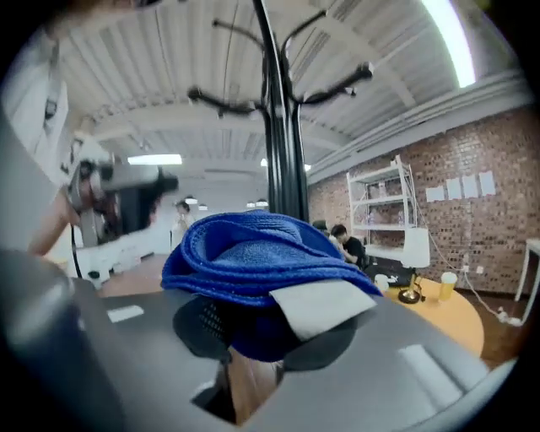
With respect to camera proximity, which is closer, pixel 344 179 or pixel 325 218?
pixel 344 179

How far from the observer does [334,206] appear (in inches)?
118.85

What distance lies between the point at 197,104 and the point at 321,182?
3.355 metres

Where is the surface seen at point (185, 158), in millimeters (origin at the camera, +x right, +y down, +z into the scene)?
(-2228, -1475, 2897)

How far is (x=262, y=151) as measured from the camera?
2.980 metres

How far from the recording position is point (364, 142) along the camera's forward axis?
5.950 ft

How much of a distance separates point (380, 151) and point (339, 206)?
1.495 m

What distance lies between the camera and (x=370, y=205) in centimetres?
207.7

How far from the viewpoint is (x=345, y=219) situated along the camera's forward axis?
2680 millimetres

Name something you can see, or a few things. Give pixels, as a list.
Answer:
- pole (283, 152)
- blue cloth (253, 258)

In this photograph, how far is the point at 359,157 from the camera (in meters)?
2.234

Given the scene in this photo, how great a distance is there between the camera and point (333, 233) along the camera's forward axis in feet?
5.075

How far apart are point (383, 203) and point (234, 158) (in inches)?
139.85

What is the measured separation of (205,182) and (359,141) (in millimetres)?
4353

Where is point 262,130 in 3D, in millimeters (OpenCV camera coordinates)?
(-90, -1270, 1748)

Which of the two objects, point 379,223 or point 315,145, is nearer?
point 379,223

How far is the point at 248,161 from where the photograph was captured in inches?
135.95
